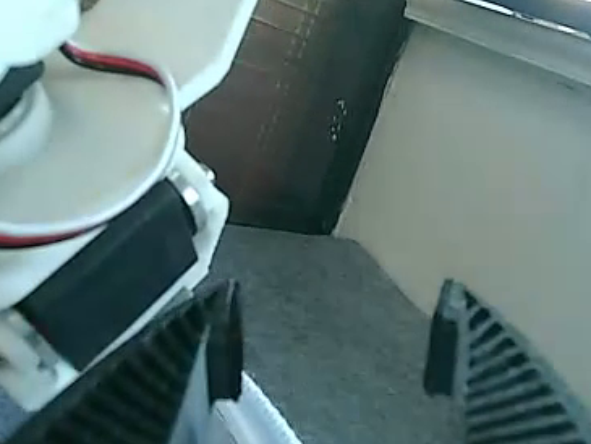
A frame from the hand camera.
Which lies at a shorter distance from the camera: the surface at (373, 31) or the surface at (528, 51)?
the surface at (528, 51)
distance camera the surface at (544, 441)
9.1 cm
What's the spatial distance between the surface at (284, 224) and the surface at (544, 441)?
72.3 cm
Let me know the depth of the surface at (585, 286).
54.9 cm
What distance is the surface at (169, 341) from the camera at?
11.0 cm
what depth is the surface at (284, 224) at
81.2 cm
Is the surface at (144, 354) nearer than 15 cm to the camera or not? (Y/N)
Y
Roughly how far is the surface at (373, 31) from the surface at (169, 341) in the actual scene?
68.0 cm
